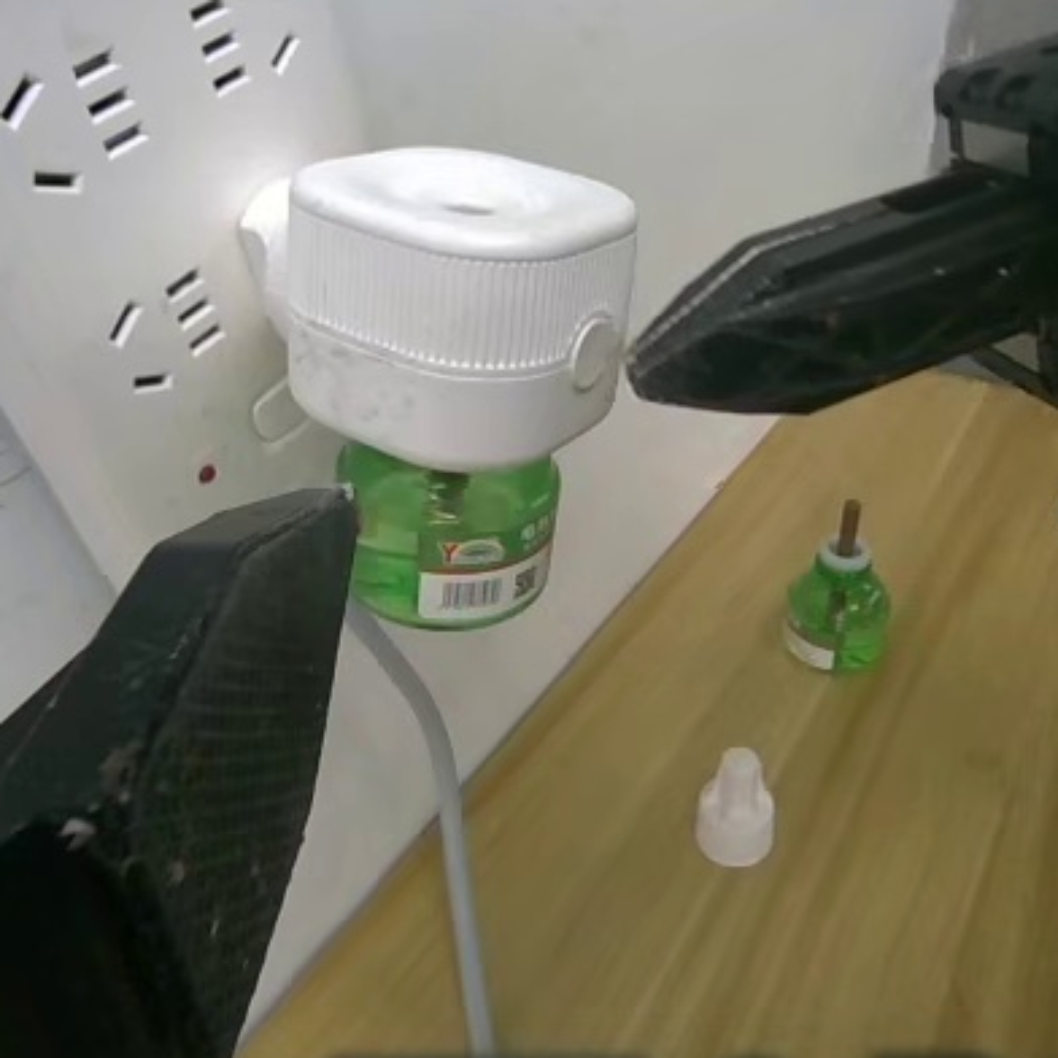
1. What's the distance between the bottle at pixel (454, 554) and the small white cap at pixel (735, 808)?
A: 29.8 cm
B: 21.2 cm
B
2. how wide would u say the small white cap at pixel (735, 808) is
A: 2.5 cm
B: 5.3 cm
A
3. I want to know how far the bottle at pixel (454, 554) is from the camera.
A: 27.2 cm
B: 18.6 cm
B
